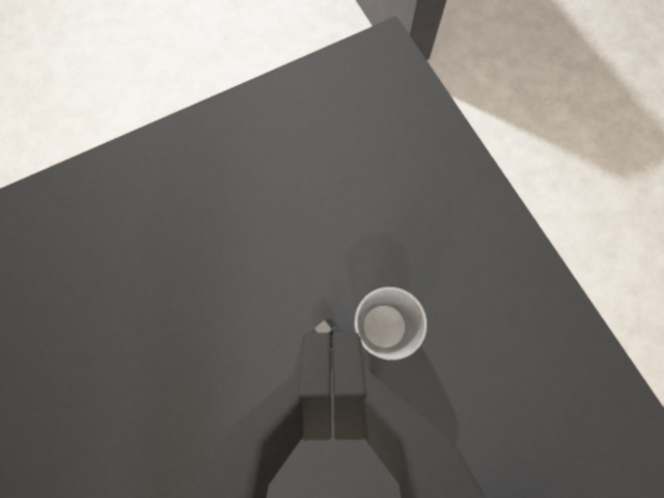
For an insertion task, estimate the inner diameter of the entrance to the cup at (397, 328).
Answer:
Approx. 6.8 cm
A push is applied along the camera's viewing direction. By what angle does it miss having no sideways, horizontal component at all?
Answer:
Approx. 15 degrees
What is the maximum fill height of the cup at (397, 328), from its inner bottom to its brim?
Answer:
Approx. 6.2 cm
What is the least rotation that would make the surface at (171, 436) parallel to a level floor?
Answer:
Approx. 0 degrees
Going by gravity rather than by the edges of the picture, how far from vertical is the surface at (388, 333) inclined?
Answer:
Approx. 90 degrees
